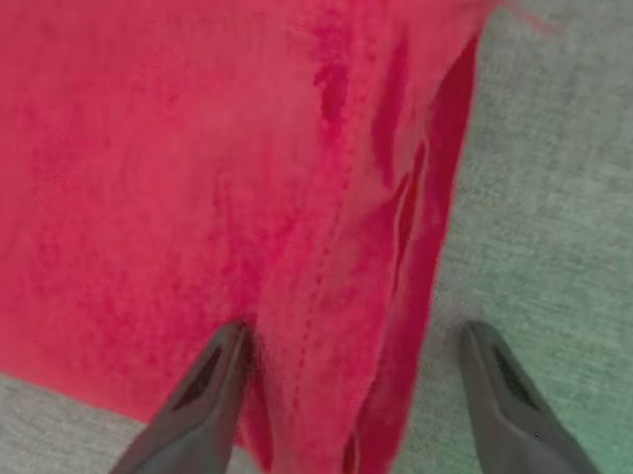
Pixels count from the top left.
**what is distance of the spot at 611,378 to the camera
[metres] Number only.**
0.091

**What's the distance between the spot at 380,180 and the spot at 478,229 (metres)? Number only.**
0.021

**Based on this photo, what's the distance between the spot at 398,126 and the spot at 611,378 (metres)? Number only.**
0.060

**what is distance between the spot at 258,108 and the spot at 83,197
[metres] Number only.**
0.040

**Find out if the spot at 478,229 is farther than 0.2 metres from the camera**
Nope

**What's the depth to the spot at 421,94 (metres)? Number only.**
0.091

